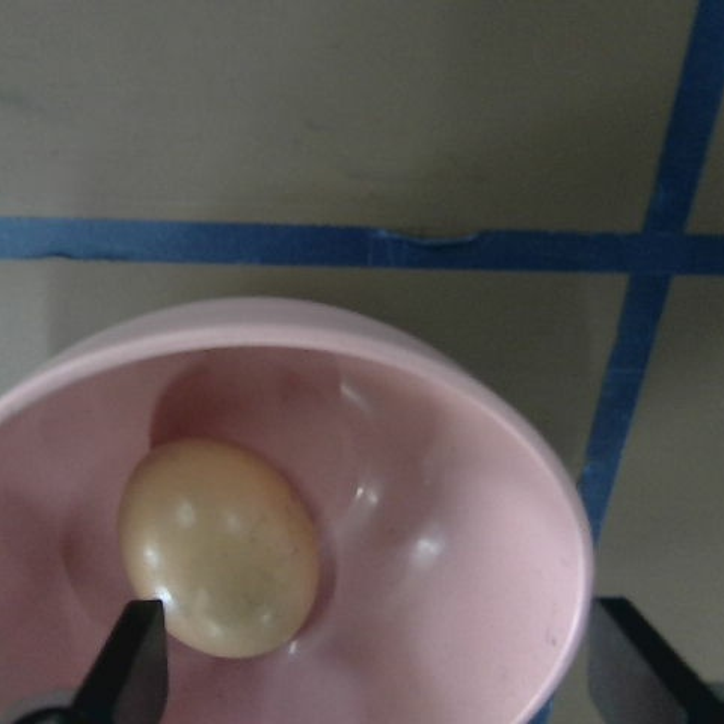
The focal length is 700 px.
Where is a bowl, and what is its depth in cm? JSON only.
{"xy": [448, 617], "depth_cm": 16.7}
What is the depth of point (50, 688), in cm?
17.1
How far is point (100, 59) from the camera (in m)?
0.139
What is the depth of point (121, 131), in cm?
14.5
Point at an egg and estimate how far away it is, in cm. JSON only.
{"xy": [216, 534], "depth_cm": 16.1}
